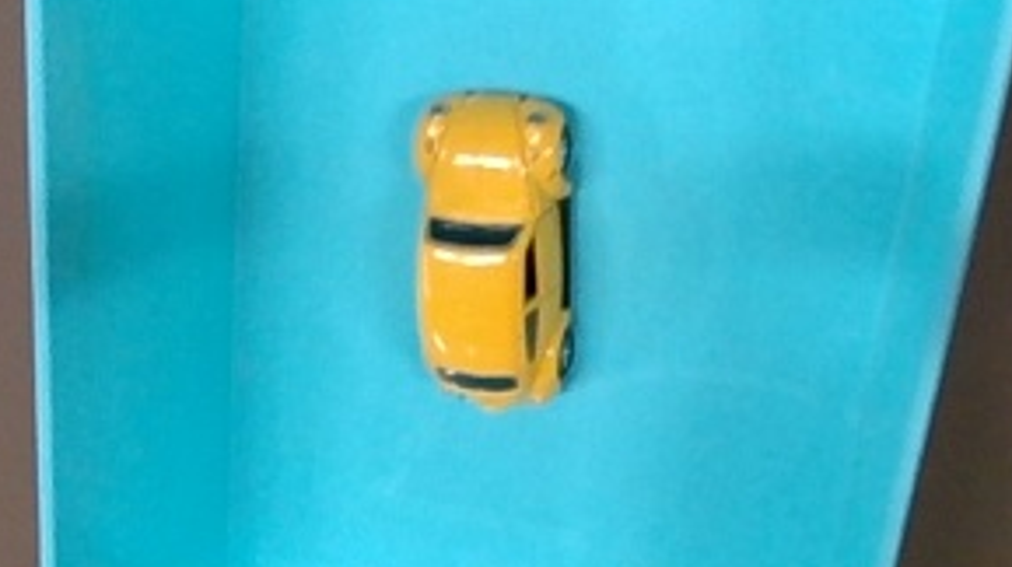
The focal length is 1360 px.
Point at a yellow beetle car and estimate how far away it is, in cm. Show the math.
Pixel: (484, 148)
Endpoints: (490, 92), (497, 407)
Apparent span = sqrt((497 - 490)**2 + (407 - 92)**2) = 315 px
Physical span ~ 10.2 cm
Distance from the camera = focal length * physical span / apparent span = 1360 * 10.2 / 315 = 44.0 cm
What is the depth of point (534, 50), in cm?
43.0
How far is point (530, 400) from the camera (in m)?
0.45
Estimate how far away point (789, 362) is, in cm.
44.9
